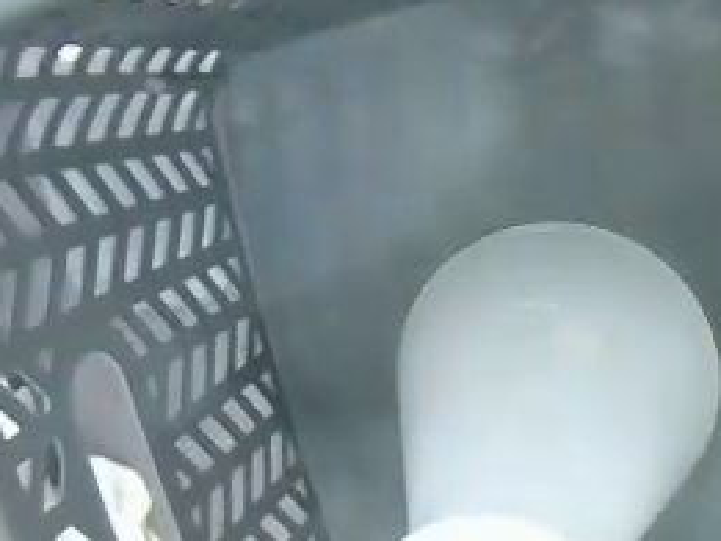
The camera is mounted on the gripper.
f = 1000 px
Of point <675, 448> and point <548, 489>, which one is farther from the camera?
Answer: Point <675, 448>
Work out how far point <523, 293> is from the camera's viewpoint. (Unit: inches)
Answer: 9.1 inches
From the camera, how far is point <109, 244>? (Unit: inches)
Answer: 8.9 inches
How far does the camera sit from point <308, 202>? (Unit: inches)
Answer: 10.9 inches
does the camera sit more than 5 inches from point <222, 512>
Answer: Yes
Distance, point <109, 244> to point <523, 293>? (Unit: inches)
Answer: 3.8 inches
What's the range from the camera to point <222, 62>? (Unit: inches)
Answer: 10.5 inches
